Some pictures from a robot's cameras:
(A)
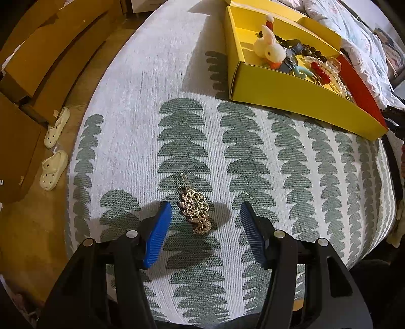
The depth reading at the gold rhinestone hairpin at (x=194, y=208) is 5.1in.
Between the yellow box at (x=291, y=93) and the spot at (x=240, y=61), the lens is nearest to the spot at (x=240, y=61).
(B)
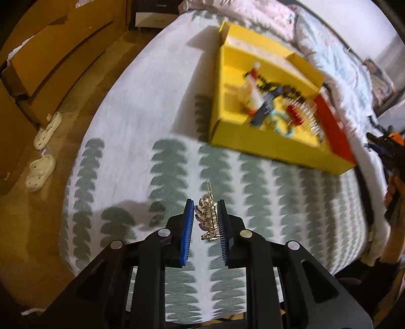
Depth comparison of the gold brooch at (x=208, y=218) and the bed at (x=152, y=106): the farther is the bed.
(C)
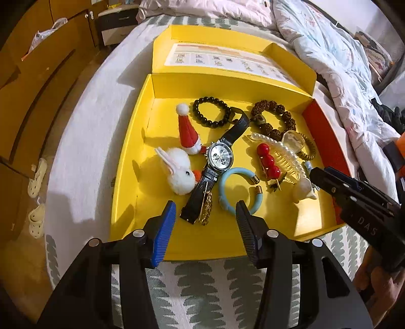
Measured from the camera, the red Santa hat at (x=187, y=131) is 7.2in away.
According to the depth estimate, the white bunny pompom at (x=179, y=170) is 6.1in from the camera.
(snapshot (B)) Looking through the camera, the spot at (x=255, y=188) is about 8.9in away.
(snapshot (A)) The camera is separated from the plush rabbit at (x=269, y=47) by 6.0in.
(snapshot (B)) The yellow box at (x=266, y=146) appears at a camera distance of 8.5in.
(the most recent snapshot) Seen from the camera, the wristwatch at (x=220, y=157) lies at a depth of 7.9in.
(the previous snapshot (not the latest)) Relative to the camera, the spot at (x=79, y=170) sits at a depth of 7.1in.
